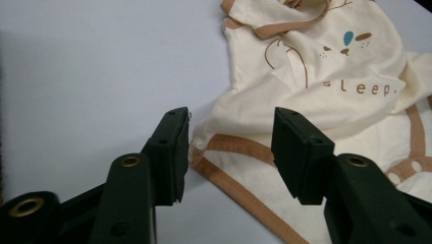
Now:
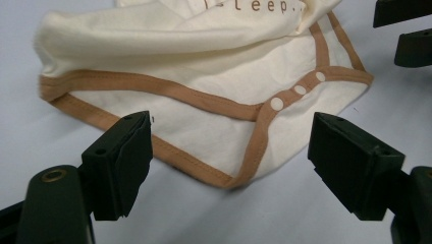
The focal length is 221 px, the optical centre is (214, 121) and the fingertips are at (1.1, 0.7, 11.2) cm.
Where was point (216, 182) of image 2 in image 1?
out of view
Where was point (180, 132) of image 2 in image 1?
[282, 203]
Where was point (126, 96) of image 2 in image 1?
[239, 159]
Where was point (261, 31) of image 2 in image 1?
[362, 113]
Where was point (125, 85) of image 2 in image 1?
[239, 149]
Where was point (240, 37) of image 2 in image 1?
[344, 120]
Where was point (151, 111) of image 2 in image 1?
[260, 178]
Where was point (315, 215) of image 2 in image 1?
out of view
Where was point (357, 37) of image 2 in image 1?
out of view
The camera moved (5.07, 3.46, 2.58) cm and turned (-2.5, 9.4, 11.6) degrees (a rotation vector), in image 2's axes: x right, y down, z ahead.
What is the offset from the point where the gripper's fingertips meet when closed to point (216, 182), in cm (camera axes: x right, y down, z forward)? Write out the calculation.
In image 1: out of view, so can't triangulate
Depth ≈ 11.8 cm
Right of the camera = (x − centre x) × depth ÷ focal length = (216 − 214) × 11.8 ÷ 221 = 0.1 cm
Down from the camera = (y − centre y) × depth ÷ focal length = (182 − 121) × 11.8 ÷ 221 = 3.3 cm
From the fingertips = (right, down, depth) − fingertips = (0.1, 3.3, 11.8) − (1.1, 0.7, 11.2) = (-1.0, 2.6, 0.6) cm
Is that point where the fingertips would close? no
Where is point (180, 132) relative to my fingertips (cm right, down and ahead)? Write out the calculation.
In image 1: (282, 203)
Lens distortion: small
Corrected for the turn = (282, 203) rotated by (2.5, -9.4, -11.6) degrees = (257, 178)
Shift in x = 257 − 180 = 77 px
Pixels from centre = 257 − 214 = 43 px
Depth = (focal length × move right − pixels from centre × move ahead) ÷ shift = (221 × 5.07 − 43 × 2.58) ÷ 77 = (1120.47 − 110.94) ÷ 77 = 1009.53 ÷ 77 = 13.1 cm
Right of the camera = (x − centre x) × depth ÷ focal length = (180 − 214) × 13.1 ÷ 221 = -2.0 cm
Down from the camera = (y − centre y) × depth ÷ focal length = (132 − 121) × 13.1 ÷ 221 = 0.7 cm
From the fingertips = (right, down, depth) − fingertips = (-2.0, 0.7, 13.1) − (1.1, 0.7, 11.2) = (-3.1, 0.0, 1.9) cm
Is that point where the fingertips would close? no
